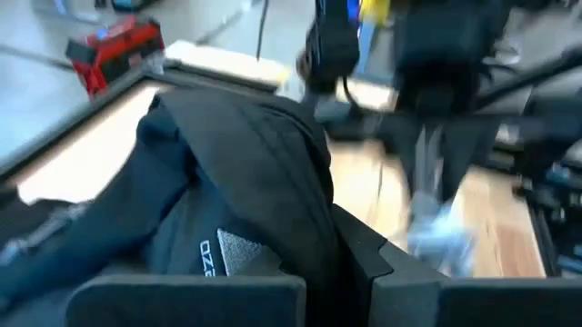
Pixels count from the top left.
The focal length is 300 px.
1. Check which of the spot at pixel x=541, y=47 and the spot at pixel x=511, y=184 is farther from the camera.
the spot at pixel x=541, y=47
2. Which one is closer to the lens, the spot at pixel x=569, y=163 or the spot at pixel x=77, y=188, in this image?
the spot at pixel x=77, y=188
3. How far apart are the spot at pixel x=248, y=85 and the spot at pixel x=77, y=188 in real space, point to point?
about 36.2 cm
4. Compute the depth of the spot at pixel x=101, y=177 in camera coordinates.
about 44.2 cm
5. I'd like to know the distance between the spot at pixel x=541, y=47 and the spot at pixel x=511, y=184.
about 312.5 cm
6. what depth is the spot at pixel x=248, y=85 at
about 62.8 cm
